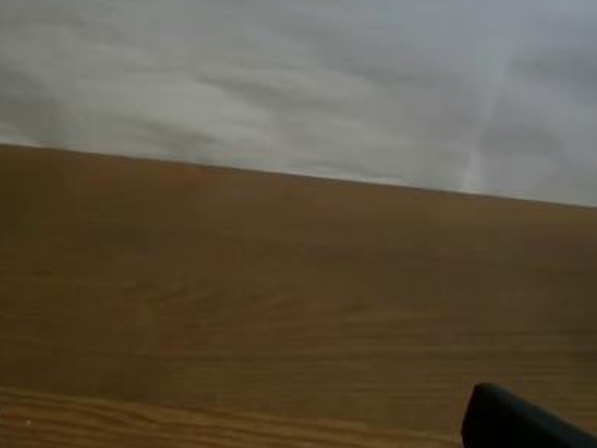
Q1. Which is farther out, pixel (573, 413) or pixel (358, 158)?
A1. Pixel (358, 158).

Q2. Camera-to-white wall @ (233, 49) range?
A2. Approximately 56.5 cm.

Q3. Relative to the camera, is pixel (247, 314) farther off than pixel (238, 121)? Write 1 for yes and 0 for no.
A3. 0

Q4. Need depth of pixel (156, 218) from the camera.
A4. Approximately 48.8 cm.

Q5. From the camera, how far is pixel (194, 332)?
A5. Approximately 35.7 cm.

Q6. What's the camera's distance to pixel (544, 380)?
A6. Approximately 38.0 cm.

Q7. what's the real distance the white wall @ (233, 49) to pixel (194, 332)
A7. Approximately 35.1 cm.

